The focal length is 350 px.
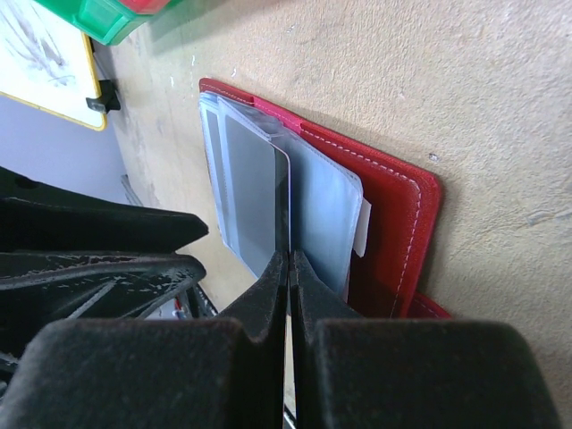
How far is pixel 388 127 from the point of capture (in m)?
0.101

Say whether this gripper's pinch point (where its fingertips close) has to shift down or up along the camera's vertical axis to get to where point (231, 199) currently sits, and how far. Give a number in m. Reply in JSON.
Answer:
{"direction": "up", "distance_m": 0.026}

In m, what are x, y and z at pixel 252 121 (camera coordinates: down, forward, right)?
(-0.040, 0.143, -0.016)

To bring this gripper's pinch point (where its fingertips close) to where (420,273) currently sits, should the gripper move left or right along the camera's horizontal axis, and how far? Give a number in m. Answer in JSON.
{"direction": "right", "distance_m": 0.041}

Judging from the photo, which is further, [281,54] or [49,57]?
[49,57]

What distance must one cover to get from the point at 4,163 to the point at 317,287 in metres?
0.692

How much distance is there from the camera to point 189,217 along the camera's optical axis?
0.170 m

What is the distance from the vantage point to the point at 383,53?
95 mm

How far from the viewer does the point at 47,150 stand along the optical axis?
1.984ft

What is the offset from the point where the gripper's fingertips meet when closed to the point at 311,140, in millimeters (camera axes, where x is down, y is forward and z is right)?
(-45, -21, 8)

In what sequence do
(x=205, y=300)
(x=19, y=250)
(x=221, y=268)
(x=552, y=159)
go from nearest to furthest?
(x=552, y=159) → (x=19, y=250) → (x=221, y=268) → (x=205, y=300)

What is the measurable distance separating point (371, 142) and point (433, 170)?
0.076 feet

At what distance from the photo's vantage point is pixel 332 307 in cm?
8.6

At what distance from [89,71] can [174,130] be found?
22.1 centimetres

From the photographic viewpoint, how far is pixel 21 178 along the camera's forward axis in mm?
158

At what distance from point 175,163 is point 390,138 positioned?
260mm

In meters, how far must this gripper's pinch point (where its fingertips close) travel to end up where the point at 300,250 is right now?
0.009

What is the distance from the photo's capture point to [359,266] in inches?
5.01

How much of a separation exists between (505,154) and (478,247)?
0.025 m

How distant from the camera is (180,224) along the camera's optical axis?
6.72 inches

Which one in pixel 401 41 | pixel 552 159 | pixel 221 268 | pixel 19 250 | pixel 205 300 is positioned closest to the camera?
pixel 552 159

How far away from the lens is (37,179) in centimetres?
61.3

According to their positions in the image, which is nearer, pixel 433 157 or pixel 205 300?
pixel 433 157

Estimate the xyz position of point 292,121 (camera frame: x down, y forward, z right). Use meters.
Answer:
(-0.038, 0.137, 0.000)

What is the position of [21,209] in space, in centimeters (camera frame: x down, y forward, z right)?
(-0.4, 14.9, -11.6)

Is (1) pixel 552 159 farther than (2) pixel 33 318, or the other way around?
(2) pixel 33 318

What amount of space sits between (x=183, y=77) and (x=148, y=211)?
0.114 meters
